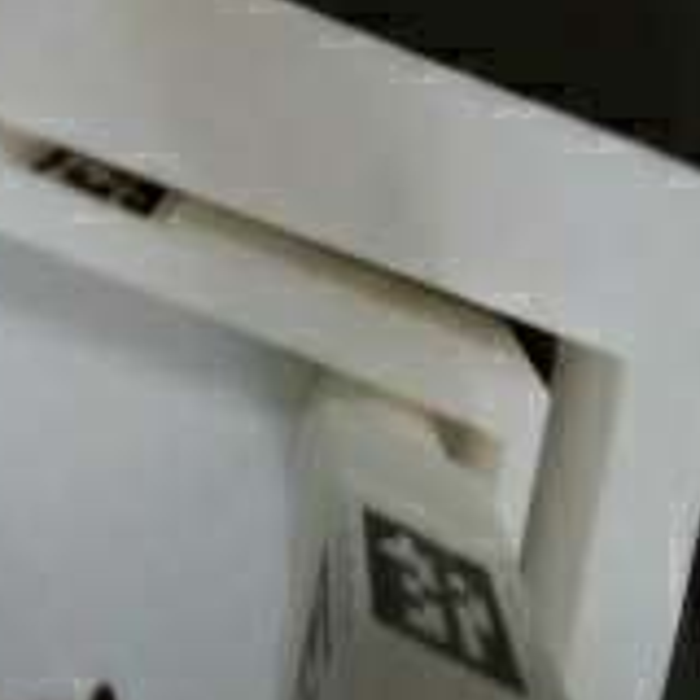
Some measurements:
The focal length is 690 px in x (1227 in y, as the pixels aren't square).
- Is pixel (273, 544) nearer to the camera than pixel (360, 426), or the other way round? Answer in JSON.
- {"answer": "pixel (360, 426)"}
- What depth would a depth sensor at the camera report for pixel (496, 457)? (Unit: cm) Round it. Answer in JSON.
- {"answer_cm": 13}
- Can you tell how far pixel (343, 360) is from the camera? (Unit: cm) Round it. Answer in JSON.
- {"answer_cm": 12}
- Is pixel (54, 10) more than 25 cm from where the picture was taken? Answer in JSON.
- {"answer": false}
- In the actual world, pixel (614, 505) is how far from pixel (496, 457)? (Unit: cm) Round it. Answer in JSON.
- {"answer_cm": 2}
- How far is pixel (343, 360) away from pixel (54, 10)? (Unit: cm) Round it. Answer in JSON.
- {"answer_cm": 6}
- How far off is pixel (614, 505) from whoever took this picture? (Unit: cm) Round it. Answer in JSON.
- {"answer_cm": 13}
